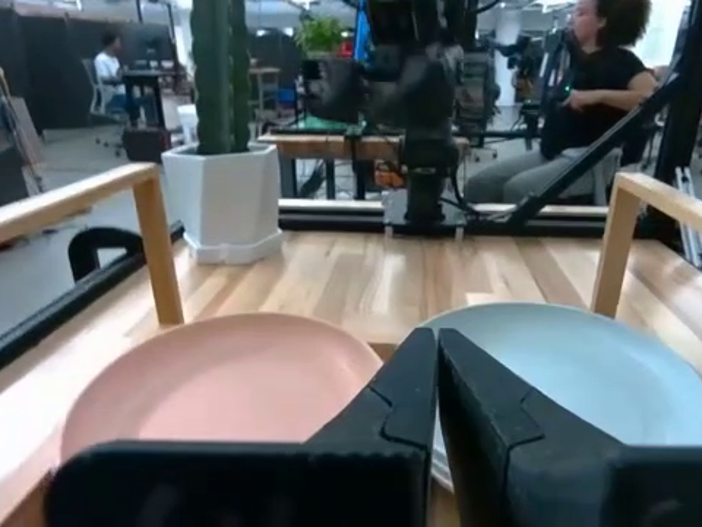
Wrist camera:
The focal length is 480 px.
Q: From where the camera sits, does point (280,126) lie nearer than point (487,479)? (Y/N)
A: N
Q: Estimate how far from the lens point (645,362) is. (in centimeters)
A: 31.8 centimeters
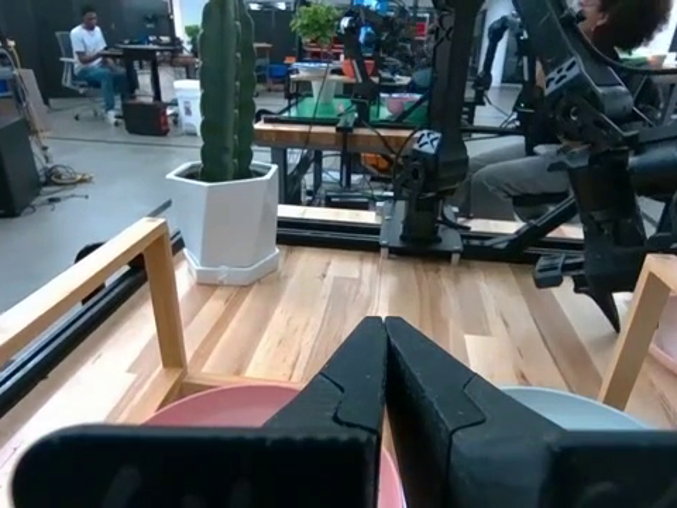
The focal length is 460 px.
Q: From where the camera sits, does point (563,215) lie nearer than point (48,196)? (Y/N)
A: Y
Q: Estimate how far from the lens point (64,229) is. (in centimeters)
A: 265.9 centimeters
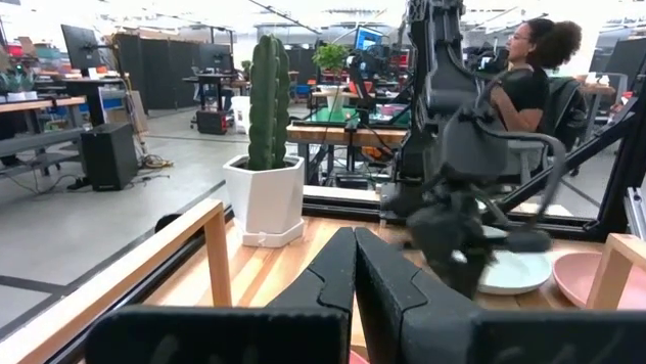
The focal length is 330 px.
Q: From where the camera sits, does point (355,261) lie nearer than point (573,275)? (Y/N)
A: Y
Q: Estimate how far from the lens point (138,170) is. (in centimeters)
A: 337.8 centimeters
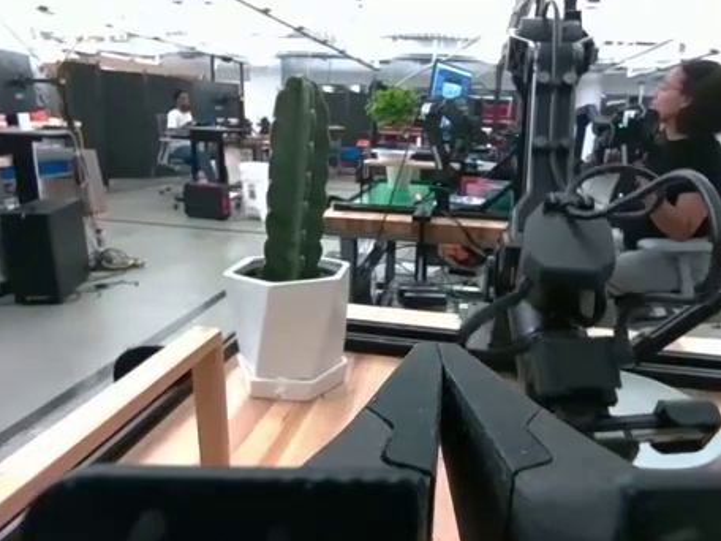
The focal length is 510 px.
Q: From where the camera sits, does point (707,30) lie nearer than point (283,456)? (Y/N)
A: N
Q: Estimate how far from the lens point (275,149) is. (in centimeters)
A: 54.6 centimeters
